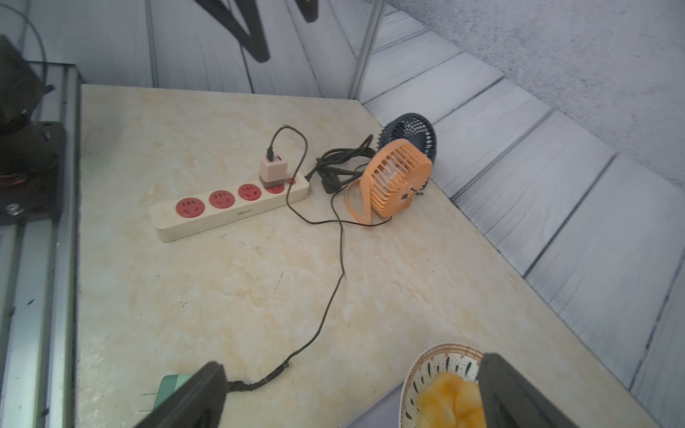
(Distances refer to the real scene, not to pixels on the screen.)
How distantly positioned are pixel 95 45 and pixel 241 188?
45.7 cm

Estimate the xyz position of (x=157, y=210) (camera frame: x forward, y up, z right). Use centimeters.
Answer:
(33.2, 2.3, -25.2)

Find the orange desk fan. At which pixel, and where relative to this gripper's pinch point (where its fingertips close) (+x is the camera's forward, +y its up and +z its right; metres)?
(397,178), offset (0.305, 0.128, 0.092)

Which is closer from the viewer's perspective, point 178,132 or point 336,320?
point 336,320

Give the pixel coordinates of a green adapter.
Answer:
(169, 385)

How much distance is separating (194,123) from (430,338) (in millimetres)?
582

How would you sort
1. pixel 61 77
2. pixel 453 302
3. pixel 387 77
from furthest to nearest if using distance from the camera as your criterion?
1. pixel 387 77
2. pixel 61 77
3. pixel 453 302

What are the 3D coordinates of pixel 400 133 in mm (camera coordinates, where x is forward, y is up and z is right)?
(516, 191, 132)

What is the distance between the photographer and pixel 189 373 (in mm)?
257

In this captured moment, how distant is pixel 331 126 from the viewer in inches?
25.09

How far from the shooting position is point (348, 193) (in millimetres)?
490

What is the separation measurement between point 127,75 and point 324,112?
0.453 metres

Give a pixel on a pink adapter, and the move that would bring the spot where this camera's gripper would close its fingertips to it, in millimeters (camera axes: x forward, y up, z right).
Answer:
(272, 171), offset (296, 138, -113)

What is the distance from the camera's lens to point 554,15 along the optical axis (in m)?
0.421

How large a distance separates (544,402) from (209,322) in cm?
31.6

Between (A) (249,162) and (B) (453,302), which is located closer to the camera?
(B) (453,302)

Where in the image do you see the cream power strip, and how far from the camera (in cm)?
(222, 218), 36.9 cm

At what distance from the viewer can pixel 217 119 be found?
20.74 inches

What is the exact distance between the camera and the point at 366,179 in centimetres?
40.9

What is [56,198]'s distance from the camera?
319 millimetres

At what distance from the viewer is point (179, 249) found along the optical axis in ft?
1.103
